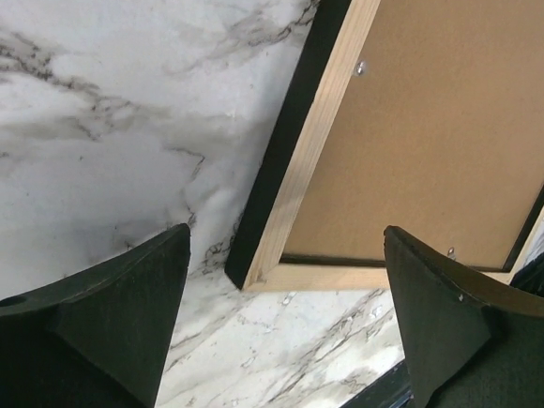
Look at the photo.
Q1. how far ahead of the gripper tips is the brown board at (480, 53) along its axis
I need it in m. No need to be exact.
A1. 0.13 m ahead.

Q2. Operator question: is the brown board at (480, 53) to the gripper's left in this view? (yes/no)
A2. no

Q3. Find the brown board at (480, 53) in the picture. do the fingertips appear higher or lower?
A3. The fingertips are lower in the picture.

